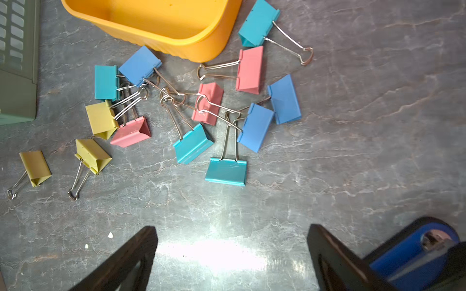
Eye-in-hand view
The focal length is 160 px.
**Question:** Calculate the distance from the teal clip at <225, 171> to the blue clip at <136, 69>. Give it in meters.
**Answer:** Around 0.196 metres.

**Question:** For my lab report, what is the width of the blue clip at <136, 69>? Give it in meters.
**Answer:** 0.052 metres wide.

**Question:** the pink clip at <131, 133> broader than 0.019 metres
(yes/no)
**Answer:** Yes

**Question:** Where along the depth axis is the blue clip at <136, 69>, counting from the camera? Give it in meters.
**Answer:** Around 0.246 metres.

